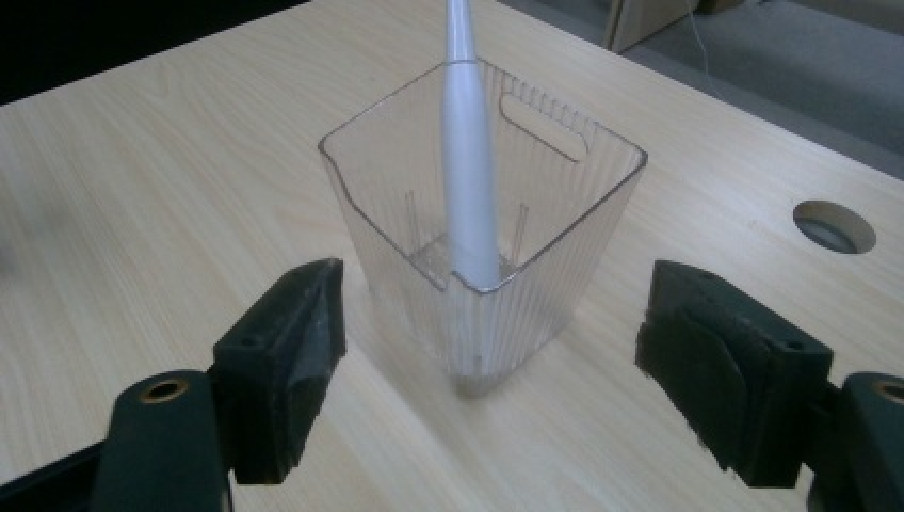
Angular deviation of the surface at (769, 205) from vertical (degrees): 90 degrees
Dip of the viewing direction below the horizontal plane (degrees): 51 degrees
